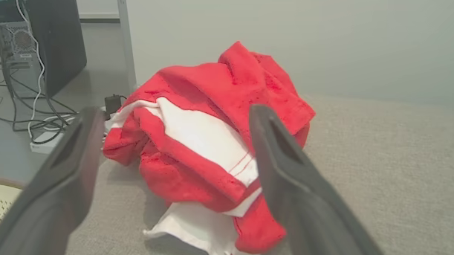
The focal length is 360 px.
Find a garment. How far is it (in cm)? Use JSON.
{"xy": [177, 127], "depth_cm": 28.2}
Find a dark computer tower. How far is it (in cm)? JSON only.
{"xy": [54, 28], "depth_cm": 144.0}
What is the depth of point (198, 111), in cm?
29.1
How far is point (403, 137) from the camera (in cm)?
39.8
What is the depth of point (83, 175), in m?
0.082
